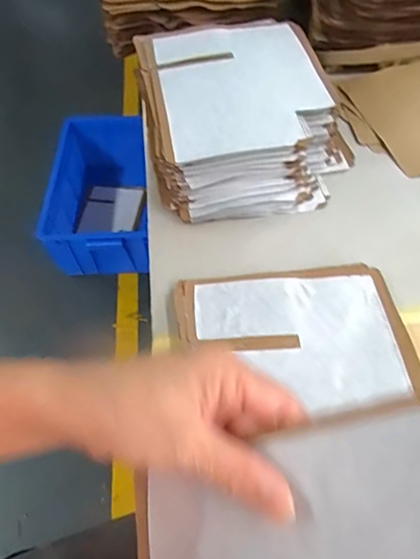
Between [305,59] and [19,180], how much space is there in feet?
6.229

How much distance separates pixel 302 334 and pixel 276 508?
0.678 ft

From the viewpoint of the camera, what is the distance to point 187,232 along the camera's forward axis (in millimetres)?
476

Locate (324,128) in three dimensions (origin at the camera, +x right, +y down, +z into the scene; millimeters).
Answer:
(129, -171, 494)

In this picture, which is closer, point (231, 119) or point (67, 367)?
point (67, 367)

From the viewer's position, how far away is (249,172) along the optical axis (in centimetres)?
45.8

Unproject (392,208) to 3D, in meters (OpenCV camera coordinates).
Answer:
(0.208, -0.082, 0.500)

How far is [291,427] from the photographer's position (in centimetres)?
22.4

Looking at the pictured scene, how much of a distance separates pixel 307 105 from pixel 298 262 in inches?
6.49

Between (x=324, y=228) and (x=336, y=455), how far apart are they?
1.049 feet

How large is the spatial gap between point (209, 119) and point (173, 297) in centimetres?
18.8

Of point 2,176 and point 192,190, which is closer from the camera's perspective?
point 192,190

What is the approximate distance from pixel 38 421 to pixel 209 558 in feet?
0.371

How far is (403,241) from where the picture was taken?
1.557 ft

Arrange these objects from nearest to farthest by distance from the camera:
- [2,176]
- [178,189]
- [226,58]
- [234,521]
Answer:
[234,521], [178,189], [226,58], [2,176]

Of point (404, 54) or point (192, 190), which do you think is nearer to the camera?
point (192, 190)

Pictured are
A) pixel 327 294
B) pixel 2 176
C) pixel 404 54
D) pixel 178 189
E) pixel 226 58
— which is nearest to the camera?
pixel 327 294

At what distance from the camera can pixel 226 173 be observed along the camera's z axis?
0.457m

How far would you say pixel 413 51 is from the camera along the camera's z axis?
2.037 ft

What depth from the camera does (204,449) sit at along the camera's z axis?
0.211 m

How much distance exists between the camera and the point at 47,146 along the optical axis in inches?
81.29

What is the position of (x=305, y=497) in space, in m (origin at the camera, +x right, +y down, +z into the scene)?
(0.047, 0.107, 0.214)

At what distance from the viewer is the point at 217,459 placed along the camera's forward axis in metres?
0.211
